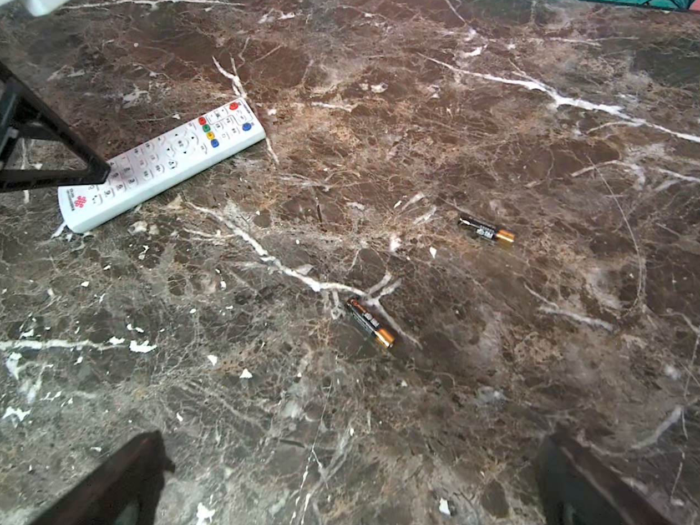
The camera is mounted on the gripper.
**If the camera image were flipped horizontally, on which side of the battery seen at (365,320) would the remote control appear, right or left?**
Right

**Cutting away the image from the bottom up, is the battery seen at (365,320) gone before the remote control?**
Yes

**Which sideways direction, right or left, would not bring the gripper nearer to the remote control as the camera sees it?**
Right

